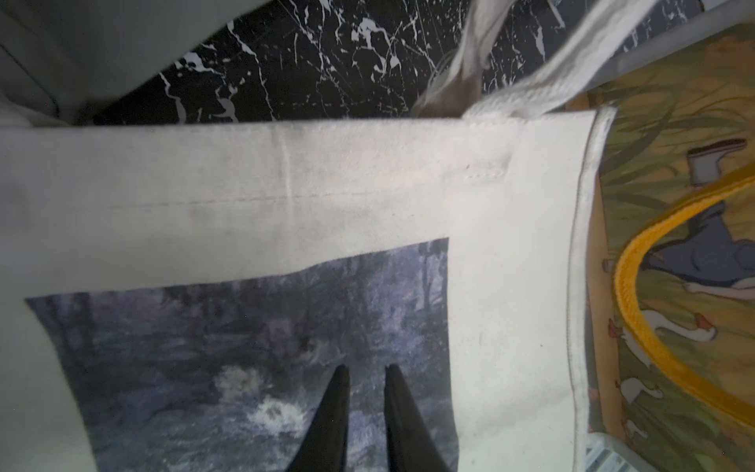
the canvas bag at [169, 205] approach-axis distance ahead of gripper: 2.5 cm
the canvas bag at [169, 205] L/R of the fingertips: Left
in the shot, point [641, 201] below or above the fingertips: Above
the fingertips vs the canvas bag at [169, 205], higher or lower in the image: Lower
